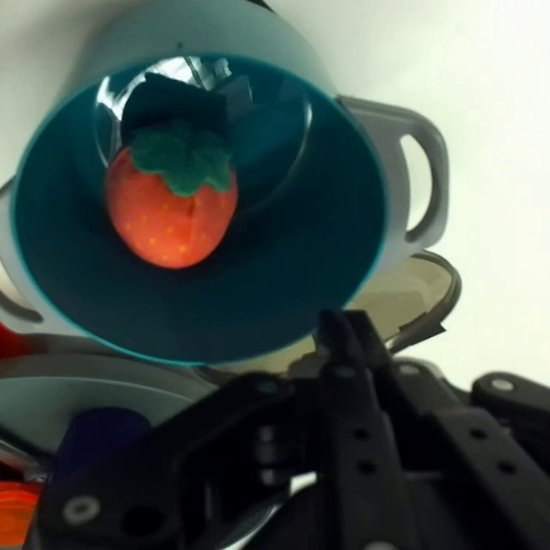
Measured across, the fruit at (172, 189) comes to 4.8 cm.
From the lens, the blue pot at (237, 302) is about 22.4 cm away.
